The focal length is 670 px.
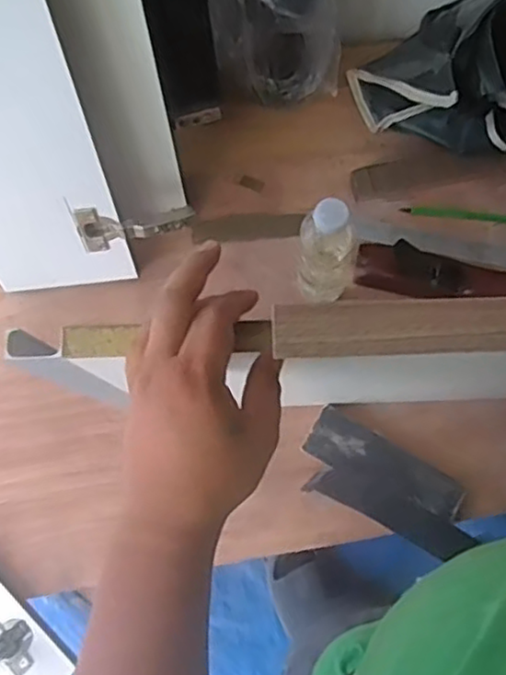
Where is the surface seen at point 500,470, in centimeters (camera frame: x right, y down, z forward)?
(27.7, 14.9, 73.5)

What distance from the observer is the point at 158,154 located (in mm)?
705

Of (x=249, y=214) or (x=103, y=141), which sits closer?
(x=103, y=141)

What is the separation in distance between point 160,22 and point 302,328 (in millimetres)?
490

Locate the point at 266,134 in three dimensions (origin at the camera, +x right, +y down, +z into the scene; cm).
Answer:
(1.8, -25.6, 85.0)

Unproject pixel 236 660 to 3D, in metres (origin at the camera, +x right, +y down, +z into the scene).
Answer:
(-0.028, 0.601, 1.257)

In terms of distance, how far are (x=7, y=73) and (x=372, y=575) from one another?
959 millimetres

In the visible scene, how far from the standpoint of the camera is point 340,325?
13.67 inches

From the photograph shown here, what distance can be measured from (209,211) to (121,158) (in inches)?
5.34

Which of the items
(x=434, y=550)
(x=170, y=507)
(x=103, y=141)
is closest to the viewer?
(x=170, y=507)

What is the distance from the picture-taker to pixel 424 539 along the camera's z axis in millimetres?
560

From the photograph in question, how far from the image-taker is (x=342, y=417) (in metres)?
0.728

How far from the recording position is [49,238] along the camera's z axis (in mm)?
716

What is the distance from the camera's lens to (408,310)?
0.347 metres

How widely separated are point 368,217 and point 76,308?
1.169 ft

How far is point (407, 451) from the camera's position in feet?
2.365

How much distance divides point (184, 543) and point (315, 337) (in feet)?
0.410

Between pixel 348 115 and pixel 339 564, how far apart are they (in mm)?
776

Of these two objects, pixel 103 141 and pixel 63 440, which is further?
pixel 63 440

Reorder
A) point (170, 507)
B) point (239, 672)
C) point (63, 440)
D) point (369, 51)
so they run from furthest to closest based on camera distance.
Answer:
point (239, 672) → point (369, 51) → point (63, 440) → point (170, 507)

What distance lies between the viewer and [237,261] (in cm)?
77.8

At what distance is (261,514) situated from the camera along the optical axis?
0.707 metres
